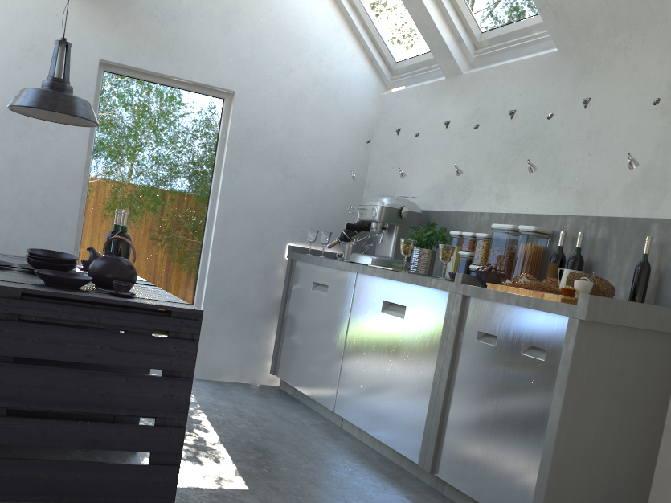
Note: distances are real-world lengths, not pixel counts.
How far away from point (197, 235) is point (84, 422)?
273 centimetres

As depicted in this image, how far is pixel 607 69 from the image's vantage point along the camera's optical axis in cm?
374

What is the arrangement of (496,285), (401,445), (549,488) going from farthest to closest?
(401,445) → (496,285) → (549,488)

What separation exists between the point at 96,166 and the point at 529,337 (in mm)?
3095

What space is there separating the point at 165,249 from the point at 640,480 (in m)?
3.28

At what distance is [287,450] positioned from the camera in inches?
148

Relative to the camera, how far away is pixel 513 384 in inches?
125

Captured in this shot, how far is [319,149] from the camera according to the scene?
5.44 meters

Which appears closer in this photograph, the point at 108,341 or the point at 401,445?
the point at 108,341

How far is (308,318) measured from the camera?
497 cm

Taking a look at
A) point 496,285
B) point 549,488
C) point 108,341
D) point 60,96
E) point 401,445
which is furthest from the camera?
point 401,445

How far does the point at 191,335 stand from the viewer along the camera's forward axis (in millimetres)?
2683

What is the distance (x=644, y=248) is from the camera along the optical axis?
10.8 feet

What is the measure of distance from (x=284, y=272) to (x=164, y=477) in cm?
283

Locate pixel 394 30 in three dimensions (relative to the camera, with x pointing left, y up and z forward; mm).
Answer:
(-427, 1585, 5294)

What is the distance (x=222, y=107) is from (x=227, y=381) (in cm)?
204

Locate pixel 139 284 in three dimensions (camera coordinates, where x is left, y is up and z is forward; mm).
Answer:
(949, -159, 3318)

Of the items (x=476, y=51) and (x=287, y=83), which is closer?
(x=476, y=51)

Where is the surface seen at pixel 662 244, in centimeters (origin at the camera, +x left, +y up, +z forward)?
(-140, 2, 330)

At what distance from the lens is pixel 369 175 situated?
5.62 metres

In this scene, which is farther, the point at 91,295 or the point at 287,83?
the point at 287,83

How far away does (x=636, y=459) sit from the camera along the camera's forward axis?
3.09 m

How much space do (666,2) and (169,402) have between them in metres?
2.79
